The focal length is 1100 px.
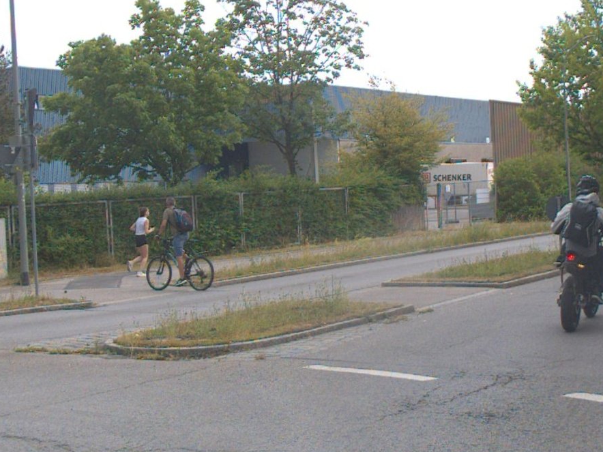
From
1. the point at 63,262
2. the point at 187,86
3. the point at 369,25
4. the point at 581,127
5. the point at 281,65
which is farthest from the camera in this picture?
the point at 581,127

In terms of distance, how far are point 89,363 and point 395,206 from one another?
2878cm

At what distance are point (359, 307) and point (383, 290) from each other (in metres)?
3.59

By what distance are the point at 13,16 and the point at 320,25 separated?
17.1 metres

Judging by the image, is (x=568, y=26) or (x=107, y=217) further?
(x=568, y=26)

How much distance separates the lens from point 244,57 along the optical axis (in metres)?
38.3

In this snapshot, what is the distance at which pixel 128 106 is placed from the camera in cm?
3069

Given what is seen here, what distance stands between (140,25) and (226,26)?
261 cm

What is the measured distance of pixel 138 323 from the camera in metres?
16.2

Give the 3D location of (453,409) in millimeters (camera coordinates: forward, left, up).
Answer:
(8438, -1153, -1328)

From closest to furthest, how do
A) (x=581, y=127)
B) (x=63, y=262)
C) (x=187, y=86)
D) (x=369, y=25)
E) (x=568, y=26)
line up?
(x=63, y=262), (x=187, y=86), (x=369, y=25), (x=568, y=26), (x=581, y=127)

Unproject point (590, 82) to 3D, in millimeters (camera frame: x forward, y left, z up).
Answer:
(55987, -14605, 6934)

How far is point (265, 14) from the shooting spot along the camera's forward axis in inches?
1479

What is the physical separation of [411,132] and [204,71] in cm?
1187

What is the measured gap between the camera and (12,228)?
28.0 meters

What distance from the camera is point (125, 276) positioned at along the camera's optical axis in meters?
25.3

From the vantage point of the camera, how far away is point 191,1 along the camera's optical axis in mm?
33145

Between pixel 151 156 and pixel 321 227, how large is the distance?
656cm

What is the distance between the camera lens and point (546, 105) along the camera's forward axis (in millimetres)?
57695

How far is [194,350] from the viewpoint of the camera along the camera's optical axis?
504 inches

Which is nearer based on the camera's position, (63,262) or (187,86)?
(63,262)

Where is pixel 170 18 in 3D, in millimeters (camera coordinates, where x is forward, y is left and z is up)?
(32505, 3908, 5873)
